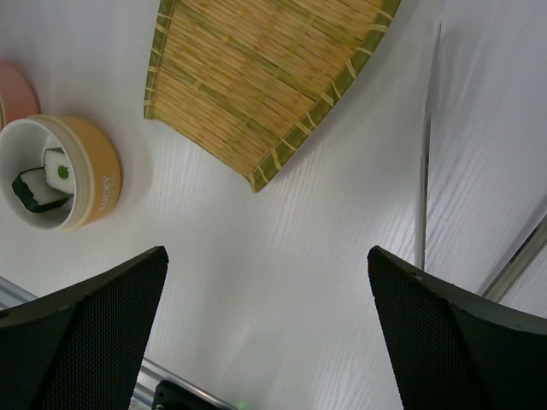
* **distance from camera to the spot at pixel (61, 395):** 7.6 cm
* **deeper object, the spot at pixel (136, 354) vs the spot at pixel (308, 252):** the spot at pixel (308, 252)
* **the spot at pixel (189, 131) observed depth:** 28.5 cm
* **nearest to cam (the spot at pixel (449, 78)|the spot at pixel (414, 337)):** the spot at pixel (414, 337)
* **the spot at pixel (444, 286) distance from viewpoint:** 9.8 cm
